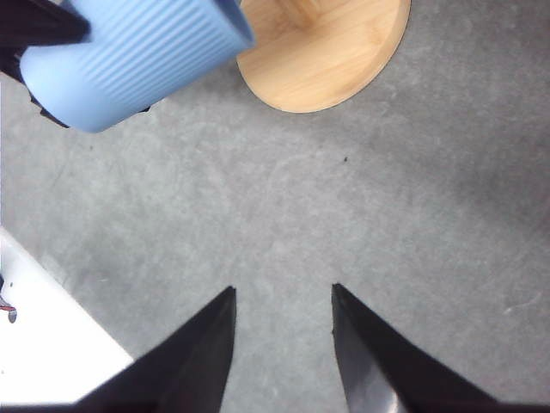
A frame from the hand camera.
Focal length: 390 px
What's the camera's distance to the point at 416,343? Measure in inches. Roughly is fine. 10 inches
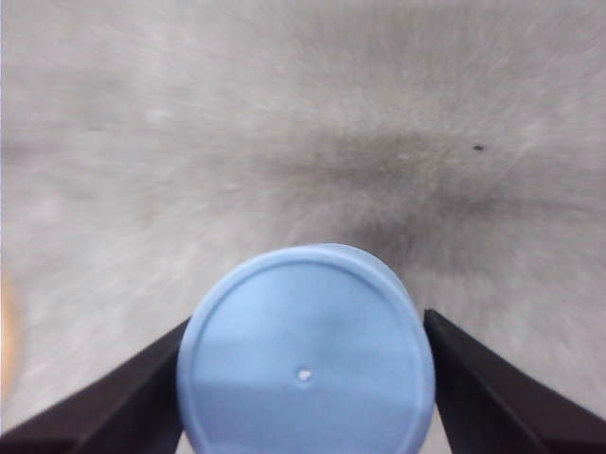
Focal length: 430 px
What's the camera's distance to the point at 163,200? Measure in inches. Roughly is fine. 10 inches
